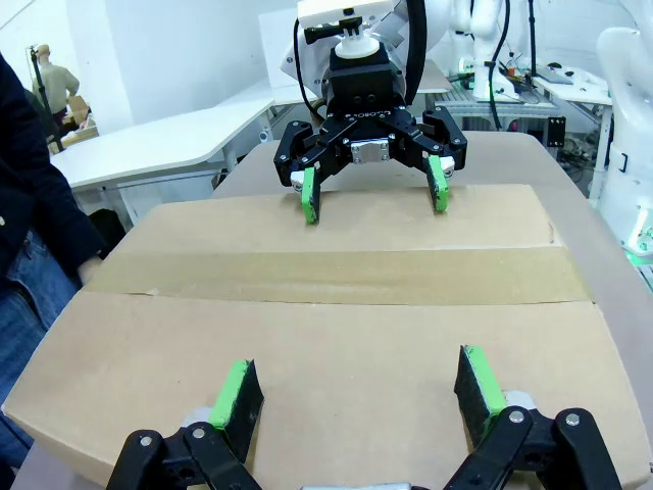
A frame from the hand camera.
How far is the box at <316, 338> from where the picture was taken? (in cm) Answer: 17.9 cm
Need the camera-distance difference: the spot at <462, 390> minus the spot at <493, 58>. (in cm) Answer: -120.8 cm
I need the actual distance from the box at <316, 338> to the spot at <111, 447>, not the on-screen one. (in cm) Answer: 11.5 cm
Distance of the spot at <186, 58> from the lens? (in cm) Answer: 176.4 cm
